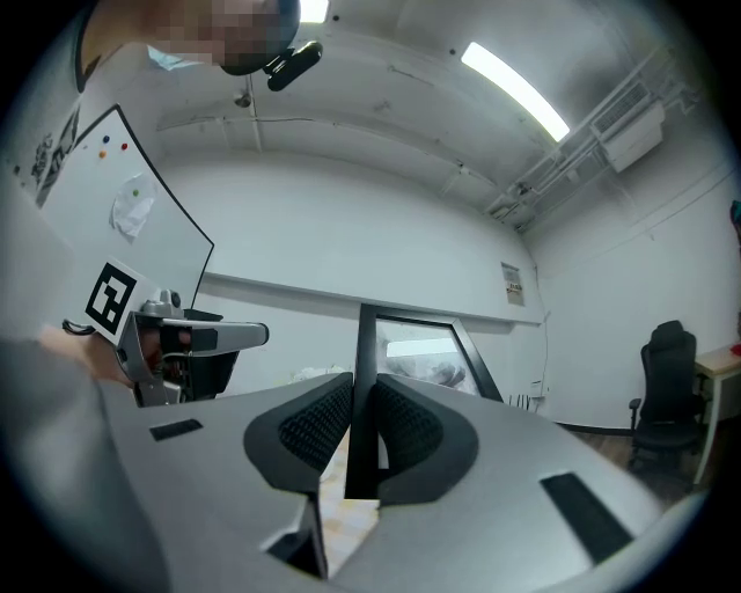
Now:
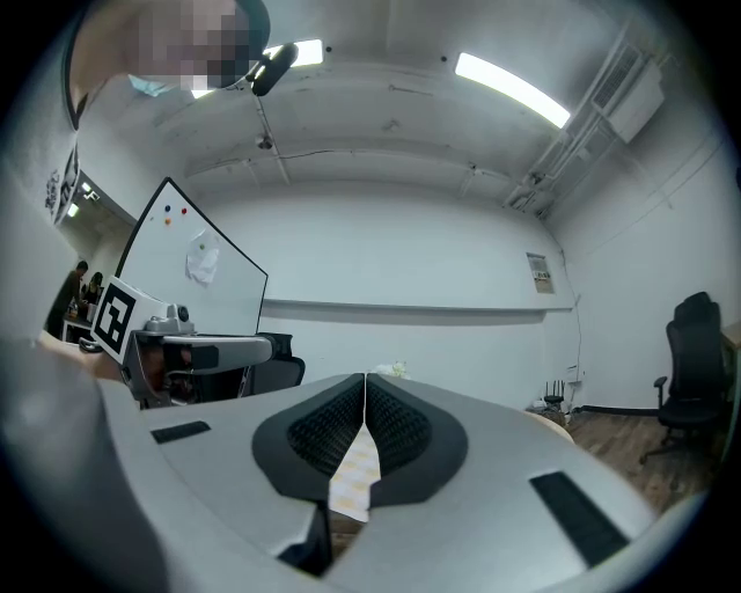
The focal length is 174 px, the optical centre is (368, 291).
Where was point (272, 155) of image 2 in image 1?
[249, 116]
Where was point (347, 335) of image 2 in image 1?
[296, 325]
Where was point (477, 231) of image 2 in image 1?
[454, 231]
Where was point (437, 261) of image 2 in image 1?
[408, 254]
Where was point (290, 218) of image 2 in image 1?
[253, 186]
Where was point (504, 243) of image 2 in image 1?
[480, 249]
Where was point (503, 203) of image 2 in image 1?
[483, 210]
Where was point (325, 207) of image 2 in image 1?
[294, 180]
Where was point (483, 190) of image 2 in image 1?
[466, 193]
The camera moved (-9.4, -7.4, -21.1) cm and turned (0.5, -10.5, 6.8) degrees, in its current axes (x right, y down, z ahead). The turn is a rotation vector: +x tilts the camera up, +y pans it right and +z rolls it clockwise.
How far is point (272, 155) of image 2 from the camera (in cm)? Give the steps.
In image 1: (249, 116)
Lens distortion: too large to triangulate
Depth ≈ 157.0 cm
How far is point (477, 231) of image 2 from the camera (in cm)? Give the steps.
In image 1: (454, 231)
Lens distortion: too large to triangulate
Depth ≈ 185.2 cm
